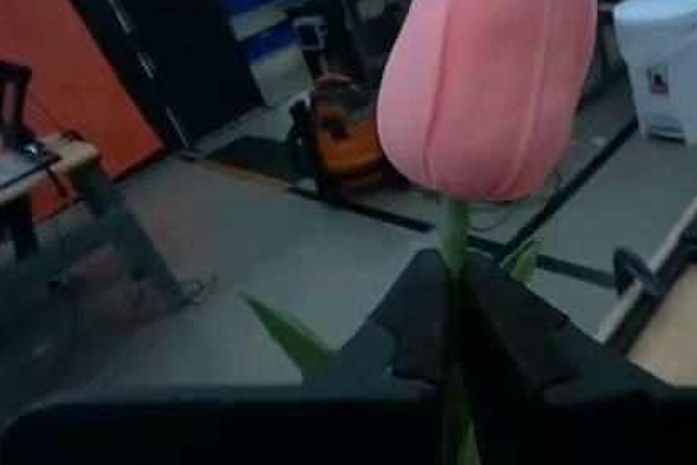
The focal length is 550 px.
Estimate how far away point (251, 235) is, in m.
2.930
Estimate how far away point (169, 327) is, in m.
2.391
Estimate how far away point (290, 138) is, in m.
3.158
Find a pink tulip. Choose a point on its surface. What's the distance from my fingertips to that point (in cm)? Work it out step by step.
Where the fingertips would meet: pixel (463, 280), depth: about 11.0 cm
Pink tulip: pixel (494, 48), depth: about 8.4 cm
Forward = object depth - fingertip depth = 8.4 - 11.0 = -2.6 cm
Right of the fingertips: about 0.2 cm
Down from the fingertips: about -4.0 cm
Total distance = sqrt(forward^2 + right^2 + down^2) = sqrt((-2.6)^2 + 0.2^2 + (-4.0)^2) = 4.8 cm
